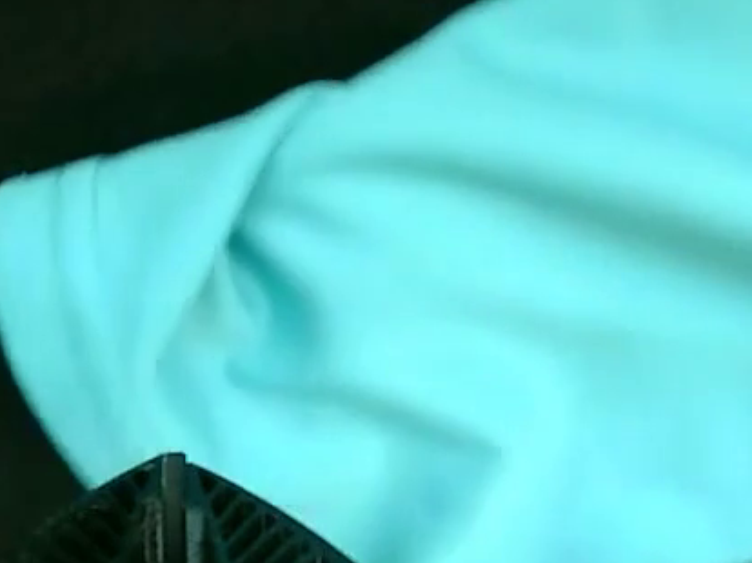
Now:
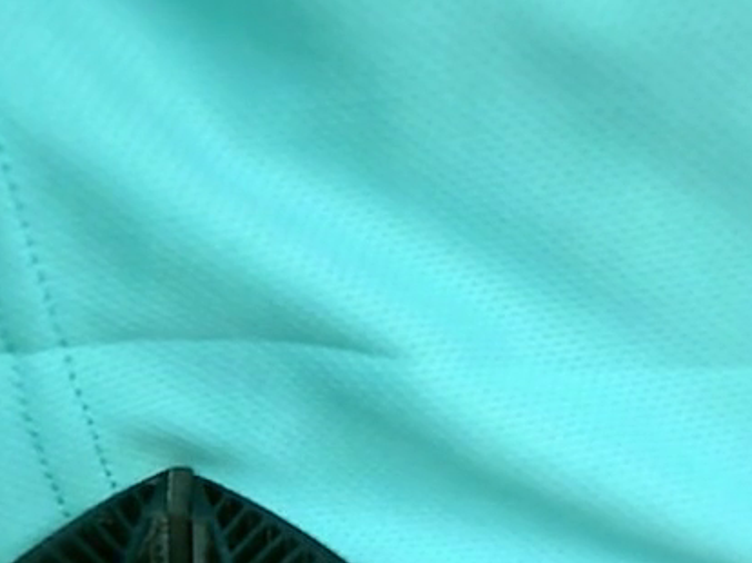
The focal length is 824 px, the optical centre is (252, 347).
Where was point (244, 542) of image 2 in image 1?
on the gripper
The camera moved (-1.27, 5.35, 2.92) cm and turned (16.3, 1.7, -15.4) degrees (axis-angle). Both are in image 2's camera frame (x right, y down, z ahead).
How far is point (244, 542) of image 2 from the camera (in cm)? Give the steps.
Same point in image 1: it moves with the camera, so can't triangulate
Depth ≈ 10.5 cm
